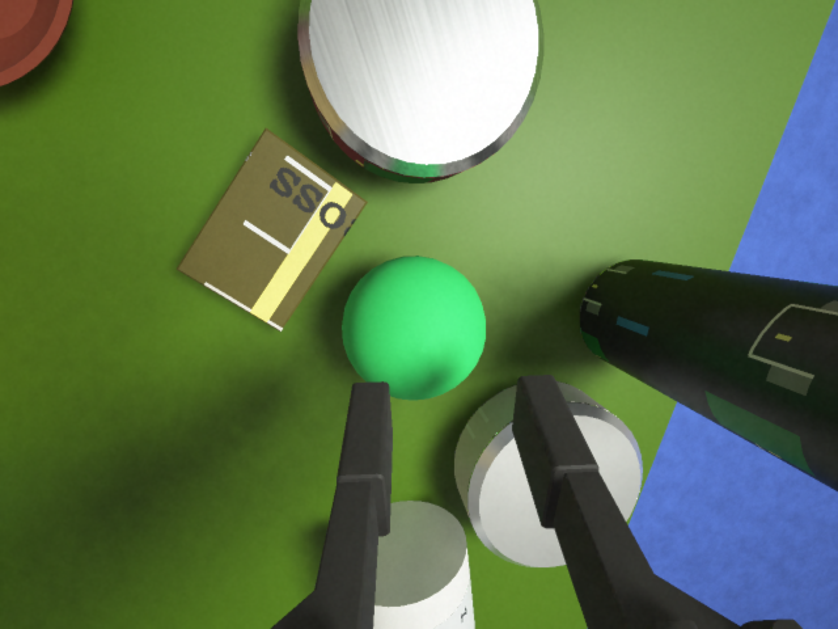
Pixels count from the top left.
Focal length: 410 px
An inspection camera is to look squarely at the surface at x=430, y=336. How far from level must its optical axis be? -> 81 degrees
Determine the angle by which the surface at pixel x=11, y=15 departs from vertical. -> 90 degrees
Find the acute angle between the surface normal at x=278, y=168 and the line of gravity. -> 0 degrees
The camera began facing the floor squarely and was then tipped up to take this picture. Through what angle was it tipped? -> 15 degrees
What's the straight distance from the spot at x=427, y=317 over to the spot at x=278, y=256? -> 2.8 inches
